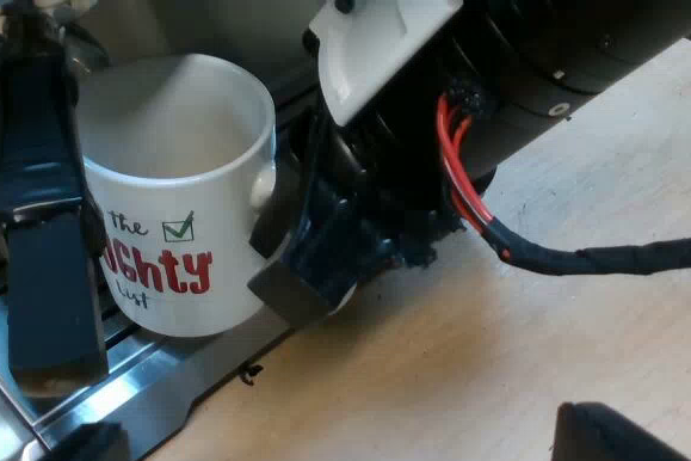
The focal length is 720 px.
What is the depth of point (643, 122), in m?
0.54
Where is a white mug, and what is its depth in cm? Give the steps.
Location: (178, 130)
Opposite edges: (171, 58), (192, 336)
Size in pixels = sqrt((192 - 171)^2 + (336 - 58)^2) = 279 px
Physical size ≈ 12.2 cm
Depth = focal length * physical size / size in pixels = 720 * 12.2 / 279 = 31.5 cm
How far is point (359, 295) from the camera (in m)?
0.43
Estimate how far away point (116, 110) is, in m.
0.31
